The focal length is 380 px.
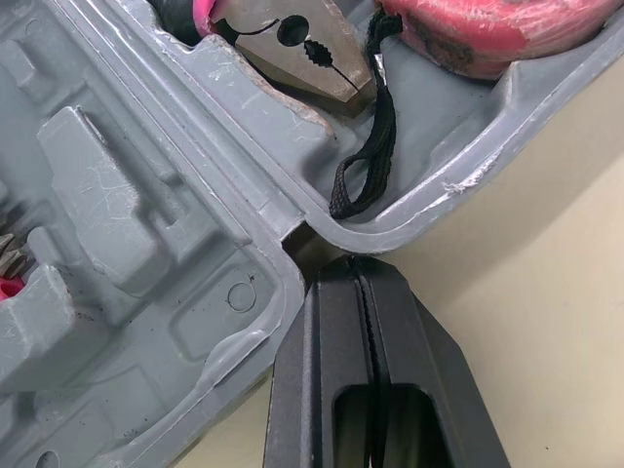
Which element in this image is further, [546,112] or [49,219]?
[49,219]

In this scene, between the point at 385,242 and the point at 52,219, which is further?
the point at 52,219

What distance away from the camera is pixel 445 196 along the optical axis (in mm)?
82

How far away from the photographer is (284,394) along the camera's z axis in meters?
0.06

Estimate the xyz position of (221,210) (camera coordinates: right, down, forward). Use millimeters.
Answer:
(-22, -5, 92)

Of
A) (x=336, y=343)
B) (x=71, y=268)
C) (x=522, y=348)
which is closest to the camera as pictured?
(x=336, y=343)

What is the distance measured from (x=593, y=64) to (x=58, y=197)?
0.458 ft

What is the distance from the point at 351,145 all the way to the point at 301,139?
0.01 meters

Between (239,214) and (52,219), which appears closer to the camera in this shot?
(239,214)

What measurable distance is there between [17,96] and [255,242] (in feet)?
0.38

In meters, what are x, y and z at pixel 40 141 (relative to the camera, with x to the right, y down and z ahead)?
(-0.086, -0.028, 0.118)

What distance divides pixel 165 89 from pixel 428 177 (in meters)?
0.08

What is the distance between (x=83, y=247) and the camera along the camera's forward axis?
10.5 cm

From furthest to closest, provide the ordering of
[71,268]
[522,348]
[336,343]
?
[71,268] → [522,348] → [336,343]

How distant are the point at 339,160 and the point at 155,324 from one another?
6.6cm

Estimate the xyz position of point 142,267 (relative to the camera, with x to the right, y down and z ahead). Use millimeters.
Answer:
(-45, 9, 99)

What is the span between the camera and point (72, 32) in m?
0.12

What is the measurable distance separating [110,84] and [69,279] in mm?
59

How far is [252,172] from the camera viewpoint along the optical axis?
0.312 feet

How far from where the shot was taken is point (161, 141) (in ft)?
0.34

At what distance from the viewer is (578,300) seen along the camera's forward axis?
8.8 centimetres

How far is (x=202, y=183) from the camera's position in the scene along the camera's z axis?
0.313 ft

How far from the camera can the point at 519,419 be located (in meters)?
0.08
